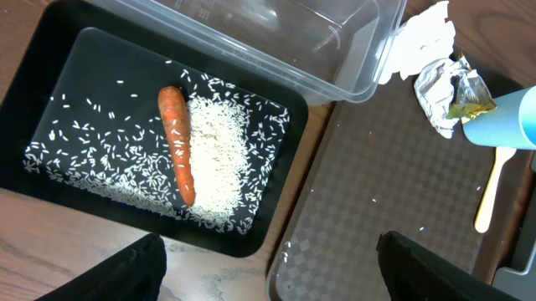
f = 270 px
### Which is closer to the tips of the gripper's fingers, the black tray located at (69,17) or the cup located at (503,128)?
1) the cup
2) the black tray
2)

### Is the carrot located at (172,104) positioned on the right of my jaws?
1) Yes
2) No
2)

### The carrot located at (172,104) won't move. To reach it, does the black tray located at (69,17) go up or down in the image?
1) down
2) up
1)

